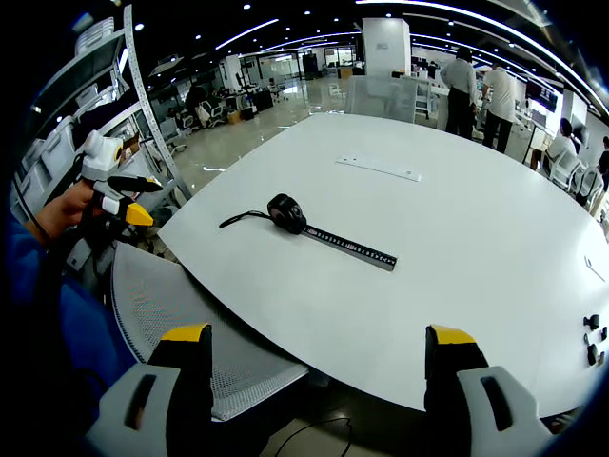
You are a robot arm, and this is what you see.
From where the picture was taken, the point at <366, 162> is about 65.8 cm away.
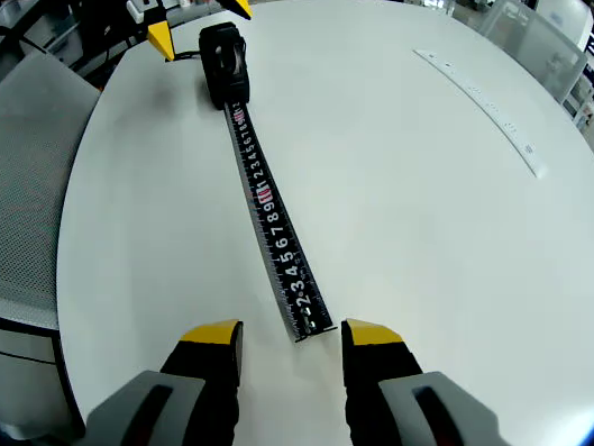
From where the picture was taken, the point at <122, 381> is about 11.9 cm away.
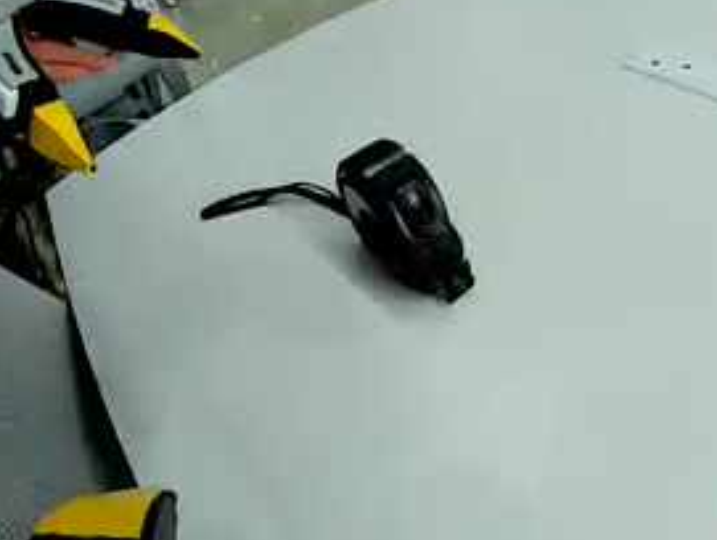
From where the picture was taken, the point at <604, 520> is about 23.9 cm away.
